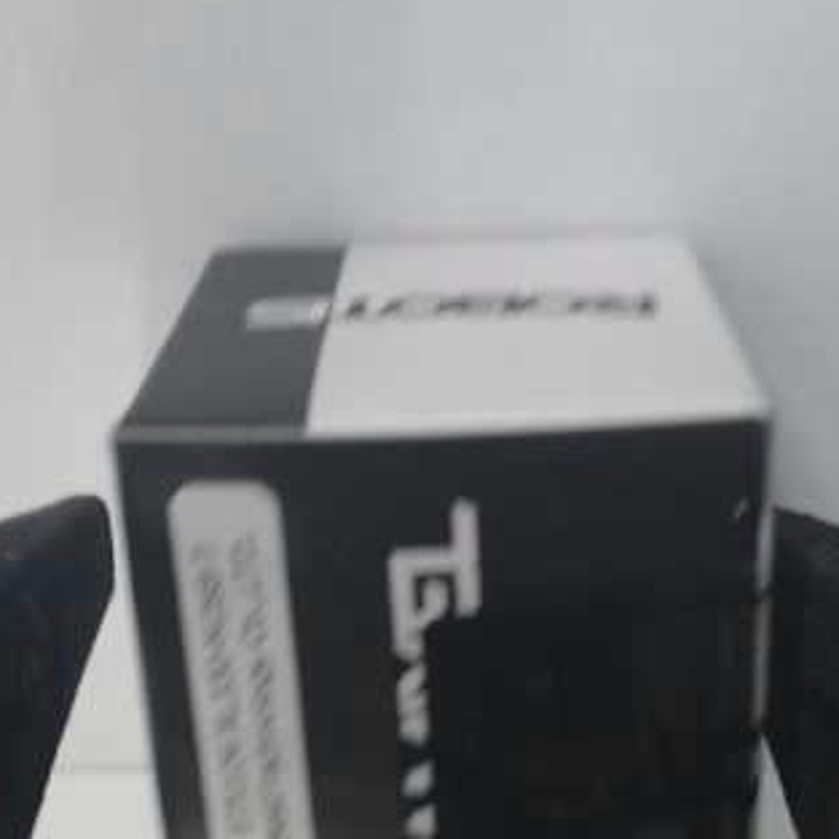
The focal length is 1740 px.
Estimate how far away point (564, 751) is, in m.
0.13
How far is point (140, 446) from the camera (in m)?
0.13
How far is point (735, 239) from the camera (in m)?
0.17
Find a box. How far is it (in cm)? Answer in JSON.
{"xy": [440, 481], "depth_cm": 12.5}
